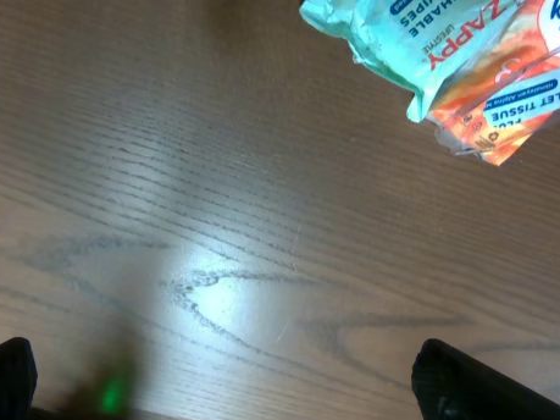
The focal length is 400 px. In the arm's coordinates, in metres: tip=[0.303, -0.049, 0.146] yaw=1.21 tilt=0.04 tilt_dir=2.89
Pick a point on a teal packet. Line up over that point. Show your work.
Teal packet: pixel (416, 38)
Going straight down, the gripper lands at: (224, 169)
Gap right in the image ≈ 0.084 m
Gap up in the image ≈ 0.073 m
Image right, in the arm's axes = (cos(yaw), sin(yaw)) = (cos(1.21), sin(1.21)) = (0.353, 0.936)
Image up, in the arm's axes = (-sin(yaw), cos(yaw)) = (-0.936, 0.353)
Move = gap right × image right + gap up × image up = 0.084 × (0.353, 0.936) + 0.073 × (-0.936, 0.353) = (-0.039, 0.104) m
Target = tip + move = (0.303, -0.049) + (-0.039, 0.104) = (0.264, 0.055) m
Distance to move = √((-0.039)² + 0.104²) = 0.111 m
Already lined up (within 0.02 m)? 0.111 ≥ 0.02, so no
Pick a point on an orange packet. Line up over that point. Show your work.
Orange packet: pixel (521, 83)
Going straight down, the gripper lands at: (224, 169)
Gap right in the image ≈ 0.140 m
Gap up in the image ≈ 0.055 m
Image right, in the arm's axes = (cos(yaw), sin(yaw)) = (cos(1.21), sin(1.21)) = (0.353, 0.936)
Image up, in the arm's axes = (-sin(yaw), cos(yaw)) = (-0.936, 0.353)
Move = gap right × image right + gap up × image up = 0.140 × (0.353, 0.936) + 0.055 × (-0.936, 0.353) = (-0.002, 0.150) m
Target = tip + move = (0.303, -0.049) + (-0.002, 0.150) = (0.301, 0.101) m
Distance to move = √((-0.002)² + 0.150²) = 0.150 m
Already lined up (within 0.02 m)? 0.150 ≥ 0.02, so no
